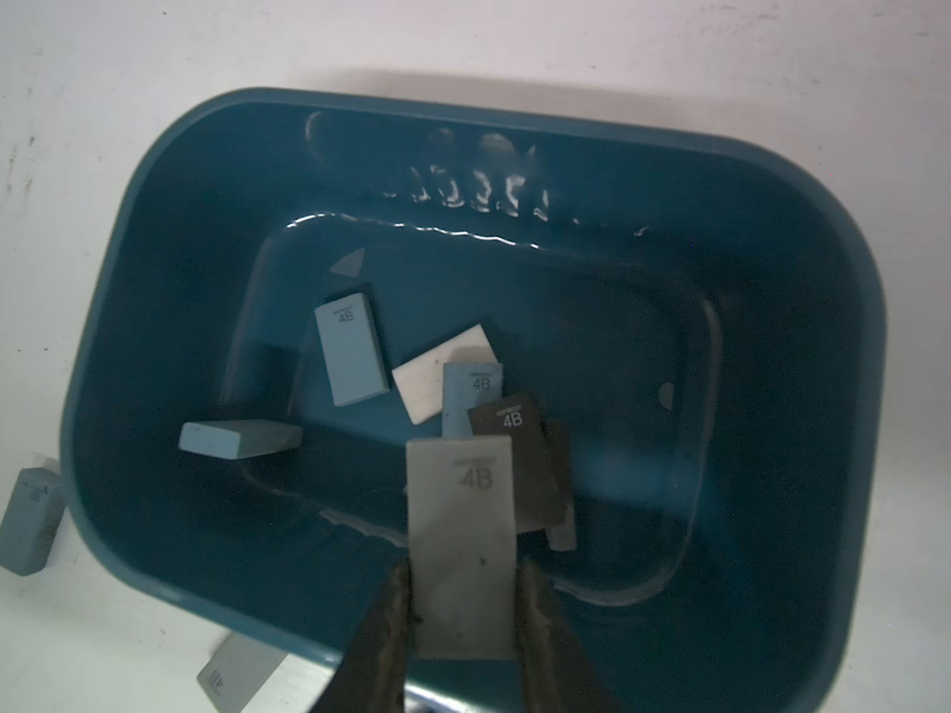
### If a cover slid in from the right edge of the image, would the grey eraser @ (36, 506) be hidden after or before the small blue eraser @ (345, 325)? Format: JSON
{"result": "after"}

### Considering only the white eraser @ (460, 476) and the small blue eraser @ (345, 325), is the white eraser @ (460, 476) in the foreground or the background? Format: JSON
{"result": "the foreground"}

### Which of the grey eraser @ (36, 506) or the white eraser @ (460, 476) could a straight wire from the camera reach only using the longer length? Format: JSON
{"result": "the grey eraser"}

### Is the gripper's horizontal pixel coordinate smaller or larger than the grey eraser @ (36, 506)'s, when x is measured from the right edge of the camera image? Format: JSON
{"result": "smaller"}

